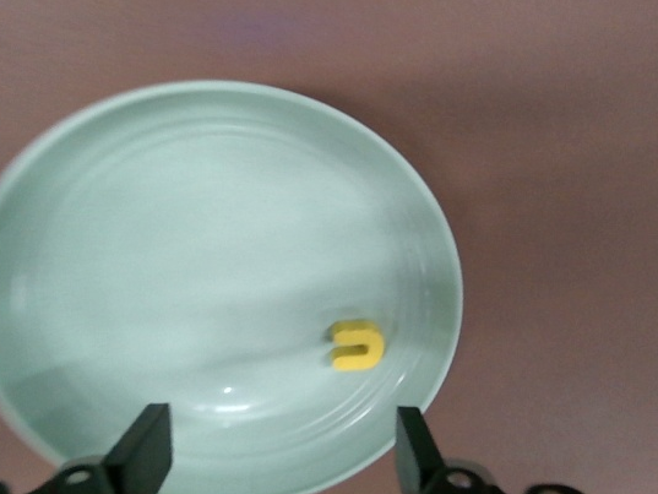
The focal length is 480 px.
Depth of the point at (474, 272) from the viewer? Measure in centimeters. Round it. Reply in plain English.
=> The distance from the camera to the point at (474, 272) is 23 cm.
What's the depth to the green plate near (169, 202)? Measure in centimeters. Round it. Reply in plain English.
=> The picture puts the green plate near (169, 202) at a depth of 19 cm.
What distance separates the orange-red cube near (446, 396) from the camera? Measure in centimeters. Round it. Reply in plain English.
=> I can't answer that: there isn't an orange-red cube in the photo.
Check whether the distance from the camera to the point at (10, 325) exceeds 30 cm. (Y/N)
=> N
